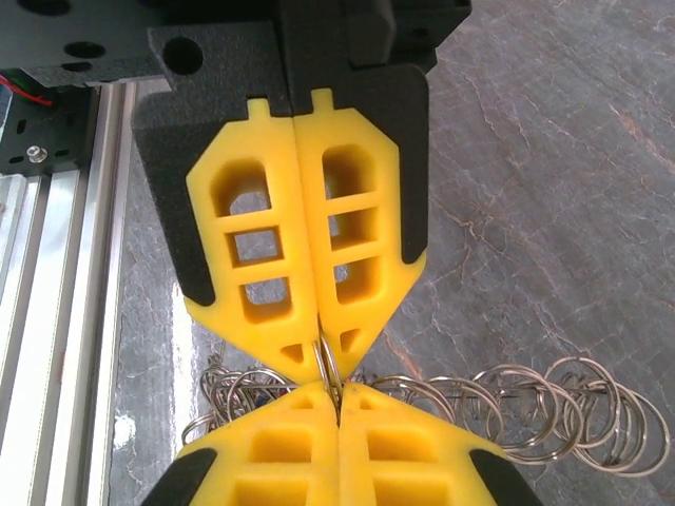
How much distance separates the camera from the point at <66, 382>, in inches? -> Depth: 9.9 in.
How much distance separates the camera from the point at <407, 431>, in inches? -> Depth: 2.8 in.
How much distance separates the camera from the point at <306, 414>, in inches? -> Depth: 2.9 in.
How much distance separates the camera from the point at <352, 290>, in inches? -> Depth: 3.8 in.
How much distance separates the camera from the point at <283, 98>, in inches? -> Depth: 2.9 in.
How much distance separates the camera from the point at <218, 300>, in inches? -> Depth: 3.3 in.
